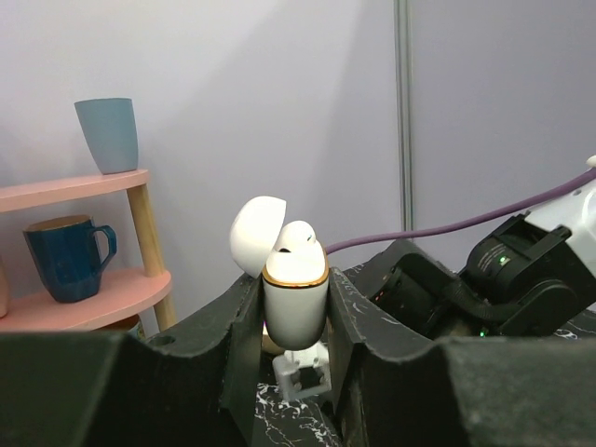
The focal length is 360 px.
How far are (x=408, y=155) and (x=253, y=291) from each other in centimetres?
100.7

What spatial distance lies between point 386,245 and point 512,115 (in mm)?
481

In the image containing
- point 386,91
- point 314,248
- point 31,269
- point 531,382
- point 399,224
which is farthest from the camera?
point 399,224

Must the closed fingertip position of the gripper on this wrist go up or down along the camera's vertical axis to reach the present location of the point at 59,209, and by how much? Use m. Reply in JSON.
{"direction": "up", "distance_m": 0.048}

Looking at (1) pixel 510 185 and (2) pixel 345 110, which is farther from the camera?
(2) pixel 345 110

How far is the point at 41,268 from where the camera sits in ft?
1.58

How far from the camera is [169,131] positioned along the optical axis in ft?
2.24

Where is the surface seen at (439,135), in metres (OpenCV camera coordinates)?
(0.367, -0.240, 0.950)

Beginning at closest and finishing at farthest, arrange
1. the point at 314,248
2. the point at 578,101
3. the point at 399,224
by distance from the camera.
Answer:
the point at 314,248 → the point at 578,101 → the point at 399,224

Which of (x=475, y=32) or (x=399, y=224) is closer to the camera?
(x=475, y=32)

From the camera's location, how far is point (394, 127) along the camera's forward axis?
101.9cm

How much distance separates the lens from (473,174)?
895 mm

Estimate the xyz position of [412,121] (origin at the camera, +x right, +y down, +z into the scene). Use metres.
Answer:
(0.314, -0.294, 1.009)

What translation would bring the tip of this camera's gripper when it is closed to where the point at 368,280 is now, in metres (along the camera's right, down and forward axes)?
(0.056, 0.023, 0.137)

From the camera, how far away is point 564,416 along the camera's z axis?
3.0 cm

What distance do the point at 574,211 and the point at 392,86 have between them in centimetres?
81.6

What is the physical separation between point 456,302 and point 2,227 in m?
0.66

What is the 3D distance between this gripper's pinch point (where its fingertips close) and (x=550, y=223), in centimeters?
22.6

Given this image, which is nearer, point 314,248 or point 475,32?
point 314,248

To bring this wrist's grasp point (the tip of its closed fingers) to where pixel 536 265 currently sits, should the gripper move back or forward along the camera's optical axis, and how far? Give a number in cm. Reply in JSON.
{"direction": "forward", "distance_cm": 10.3}

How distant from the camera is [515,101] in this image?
77.7 cm

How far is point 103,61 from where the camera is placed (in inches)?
23.74

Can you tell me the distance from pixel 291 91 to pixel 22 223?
0.57 m

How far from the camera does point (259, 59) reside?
29.77 inches

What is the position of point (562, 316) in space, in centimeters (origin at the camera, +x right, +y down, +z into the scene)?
(18.0, 6.1, 24.5)

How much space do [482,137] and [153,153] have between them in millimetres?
733

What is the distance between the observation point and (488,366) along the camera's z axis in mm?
32
